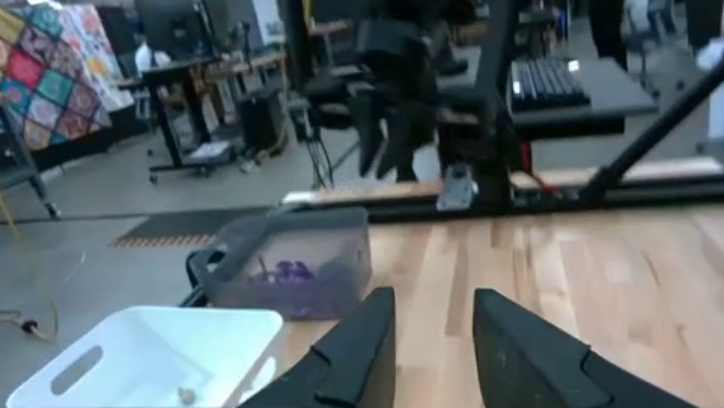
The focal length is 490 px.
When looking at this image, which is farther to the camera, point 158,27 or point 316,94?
point 158,27

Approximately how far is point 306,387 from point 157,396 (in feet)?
1.585

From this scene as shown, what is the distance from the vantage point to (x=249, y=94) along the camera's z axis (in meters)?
4.572

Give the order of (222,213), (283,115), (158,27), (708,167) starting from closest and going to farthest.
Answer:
(708,167), (222,213), (158,27), (283,115)

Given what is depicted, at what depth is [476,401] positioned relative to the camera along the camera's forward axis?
399 millimetres

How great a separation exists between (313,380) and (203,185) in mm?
4322

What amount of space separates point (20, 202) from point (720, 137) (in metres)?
5.623

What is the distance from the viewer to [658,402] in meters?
0.057

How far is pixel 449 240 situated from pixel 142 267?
2.662 m

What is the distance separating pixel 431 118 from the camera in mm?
473

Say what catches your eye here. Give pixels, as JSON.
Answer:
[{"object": "translucent dark grey rectangular bin", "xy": [334, 250]}]

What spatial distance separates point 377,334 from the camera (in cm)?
7.9

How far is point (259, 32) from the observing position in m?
5.164

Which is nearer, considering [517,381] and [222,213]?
[517,381]

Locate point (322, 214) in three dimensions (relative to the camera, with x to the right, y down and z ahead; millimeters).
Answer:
(-53, 15, 680)

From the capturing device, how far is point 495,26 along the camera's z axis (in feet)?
2.161

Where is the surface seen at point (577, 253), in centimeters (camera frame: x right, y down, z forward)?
(26.6, 6.1, 58.4)

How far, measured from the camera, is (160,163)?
4758 millimetres
